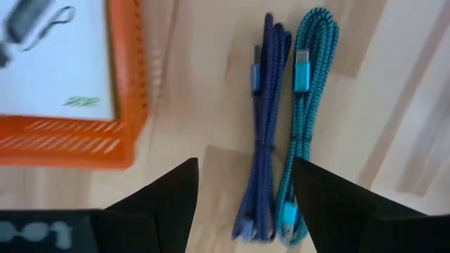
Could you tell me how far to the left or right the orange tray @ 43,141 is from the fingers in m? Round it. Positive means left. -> 0.13
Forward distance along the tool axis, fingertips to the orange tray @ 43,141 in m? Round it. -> 0.04
